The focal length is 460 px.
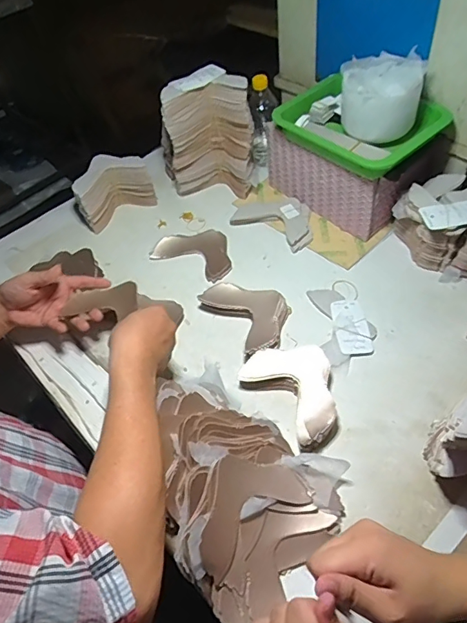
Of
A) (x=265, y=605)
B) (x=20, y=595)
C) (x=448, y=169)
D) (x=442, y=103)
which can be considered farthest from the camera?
(x=448, y=169)

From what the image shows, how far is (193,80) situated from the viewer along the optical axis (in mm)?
852

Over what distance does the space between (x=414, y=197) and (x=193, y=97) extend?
443 millimetres

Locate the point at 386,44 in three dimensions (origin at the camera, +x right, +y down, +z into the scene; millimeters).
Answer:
(271, -472, 821)

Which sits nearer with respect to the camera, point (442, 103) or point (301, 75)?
point (442, 103)

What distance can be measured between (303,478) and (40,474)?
1.164ft

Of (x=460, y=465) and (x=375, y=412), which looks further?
(x=375, y=412)

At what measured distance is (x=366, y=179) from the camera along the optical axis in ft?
2.525

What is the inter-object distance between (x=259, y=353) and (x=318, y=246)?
0.298m

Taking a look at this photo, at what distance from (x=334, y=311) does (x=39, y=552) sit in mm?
550

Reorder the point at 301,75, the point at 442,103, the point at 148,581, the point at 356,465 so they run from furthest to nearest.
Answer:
the point at 301,75 → the point at 442,103 → the point at 356,465 → the point at 148,581

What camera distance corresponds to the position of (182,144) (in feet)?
2.933

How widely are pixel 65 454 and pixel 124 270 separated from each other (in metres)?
0.352

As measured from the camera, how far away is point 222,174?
1.003m

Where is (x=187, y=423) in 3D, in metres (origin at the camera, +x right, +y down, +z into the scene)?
(-0.059, 0.142, 0.589)

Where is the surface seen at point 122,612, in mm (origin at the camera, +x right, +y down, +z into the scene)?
(-89, 242, 372)

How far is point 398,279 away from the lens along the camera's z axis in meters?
0.834

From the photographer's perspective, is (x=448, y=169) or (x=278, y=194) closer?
(x=448, y=169)

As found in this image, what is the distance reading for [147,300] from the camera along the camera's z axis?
2.674 ft

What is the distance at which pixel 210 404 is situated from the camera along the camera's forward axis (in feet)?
2.081

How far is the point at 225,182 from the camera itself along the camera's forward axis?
3.334 ft

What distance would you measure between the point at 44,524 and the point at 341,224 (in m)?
0.723

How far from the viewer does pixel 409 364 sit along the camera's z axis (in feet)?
2.382
